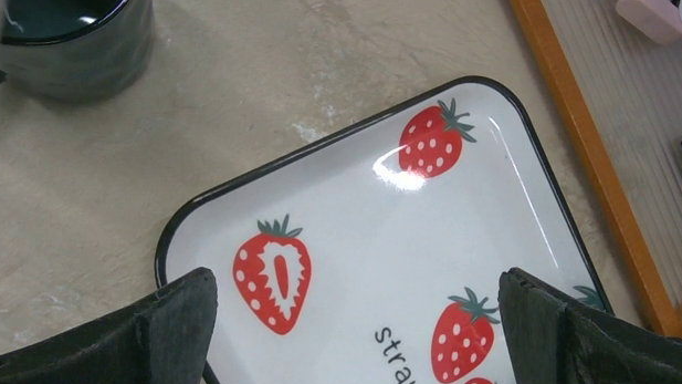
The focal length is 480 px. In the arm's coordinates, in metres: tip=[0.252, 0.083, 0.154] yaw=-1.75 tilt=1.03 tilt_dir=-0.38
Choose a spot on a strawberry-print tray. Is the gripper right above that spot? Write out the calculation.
Strawberry-print tray: pixel (358, 241)
Where the gripper would land: (282, 277)
Offset right in the picture ≈ 0.048 m
Offset up in the picture ≈ 0.023 m
Picture right, in the arm's axes = (cos(yaw), sin(yaw)) = (cos(-1.75), sin(-1.75)) = (-0.178, -0.984)
Picture up, in the arm's axes = (-sin(yaw), cos(yaw)) = (0.984, -0.178)
Move = offset right * picture right + offset up * picture up = 0.048 * (-0.178, -0.984) + 0.023 * (0.984, -0.178) = (0.014, -0.051) m
New position = tip + move = (0.252, 0.083) + (0.014, -0.051) = (0.266, 0.032) m
Length of the move = sqrt(0.014^2 + (-0.051)^2) = 0.053 m
Lined up (within 0.02 m)? 0.053 >= 0.02, so no
